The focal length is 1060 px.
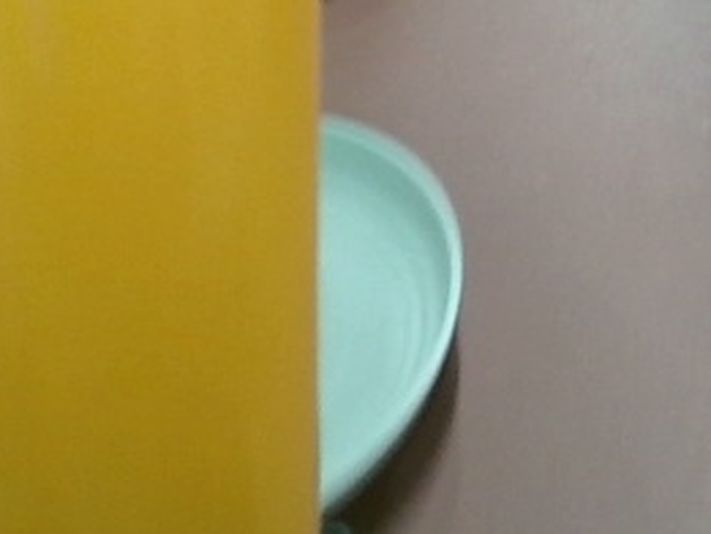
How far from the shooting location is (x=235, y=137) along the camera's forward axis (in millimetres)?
76

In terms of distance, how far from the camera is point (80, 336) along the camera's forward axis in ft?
0.260

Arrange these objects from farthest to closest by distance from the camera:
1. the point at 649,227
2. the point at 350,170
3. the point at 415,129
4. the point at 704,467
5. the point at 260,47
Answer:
1. the point at 415,129
2. the point at 350,170
3. the point at 649,227
4. the point at 704,467
5. the point at 260,47

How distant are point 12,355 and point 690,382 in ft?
0.834

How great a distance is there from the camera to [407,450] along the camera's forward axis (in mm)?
306

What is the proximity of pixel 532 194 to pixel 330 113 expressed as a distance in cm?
10.3

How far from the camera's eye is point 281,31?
0.075m

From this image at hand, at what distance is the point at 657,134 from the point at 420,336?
125 millimetres

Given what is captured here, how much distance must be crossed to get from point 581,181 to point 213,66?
0.312 m

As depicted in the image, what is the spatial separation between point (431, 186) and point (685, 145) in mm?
94

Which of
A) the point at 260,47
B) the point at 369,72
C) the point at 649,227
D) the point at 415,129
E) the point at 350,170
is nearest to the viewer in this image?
the point at 260,47

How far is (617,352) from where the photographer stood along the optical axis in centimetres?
31.5

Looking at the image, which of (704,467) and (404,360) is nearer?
(704,467)

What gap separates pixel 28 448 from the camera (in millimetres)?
84

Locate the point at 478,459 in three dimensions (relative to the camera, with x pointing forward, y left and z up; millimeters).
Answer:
(300, -33, -53)

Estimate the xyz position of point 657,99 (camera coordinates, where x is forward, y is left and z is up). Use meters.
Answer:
(0.395, -0.111, 0.062)

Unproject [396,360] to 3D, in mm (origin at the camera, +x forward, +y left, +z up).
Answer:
(319, -12, -28)

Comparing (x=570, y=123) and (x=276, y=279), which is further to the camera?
(x=570, y=123)

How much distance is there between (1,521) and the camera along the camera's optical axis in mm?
90

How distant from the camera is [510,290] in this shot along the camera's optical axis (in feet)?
1.122

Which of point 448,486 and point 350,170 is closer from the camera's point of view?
point 448,486

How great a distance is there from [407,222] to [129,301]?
0.277m

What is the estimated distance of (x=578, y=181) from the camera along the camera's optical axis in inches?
14.64
